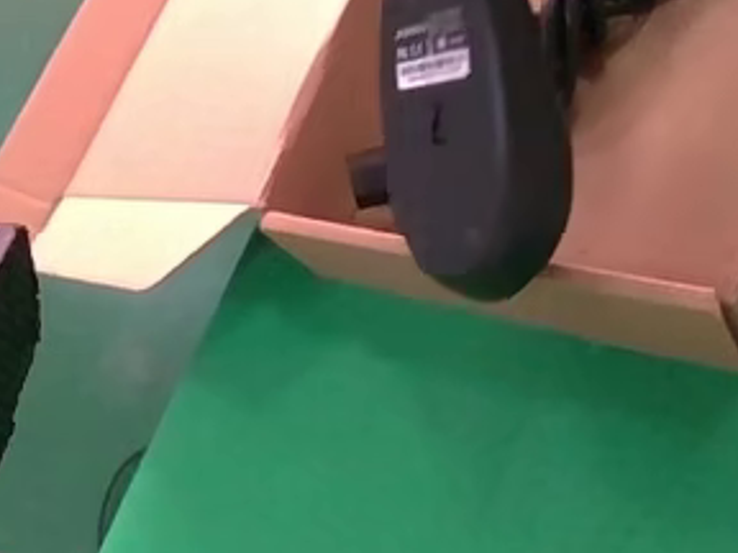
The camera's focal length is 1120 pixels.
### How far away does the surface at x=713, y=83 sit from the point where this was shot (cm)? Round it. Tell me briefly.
The depth of the surface at x=713, y=83 is 43 cm.

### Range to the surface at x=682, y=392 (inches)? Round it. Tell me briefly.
From the lens, the surface at x=682, y=392 is about 15 in away.

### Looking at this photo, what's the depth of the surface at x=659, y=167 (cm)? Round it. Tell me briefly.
The distance from the camera to the surface at x=659, y=167 is 43 cm.

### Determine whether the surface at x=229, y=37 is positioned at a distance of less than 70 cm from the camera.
Yes.

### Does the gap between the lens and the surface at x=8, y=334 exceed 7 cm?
Yes.

